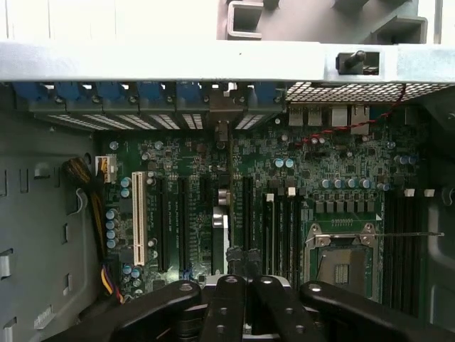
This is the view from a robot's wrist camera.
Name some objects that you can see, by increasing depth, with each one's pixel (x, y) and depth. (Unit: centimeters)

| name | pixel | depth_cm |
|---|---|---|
| black cable bundle | [75, 169] | 19.6 |
| red wire | [306, 140] | 24.8 |
| green motherboard | [311, 206] | 27.7 |

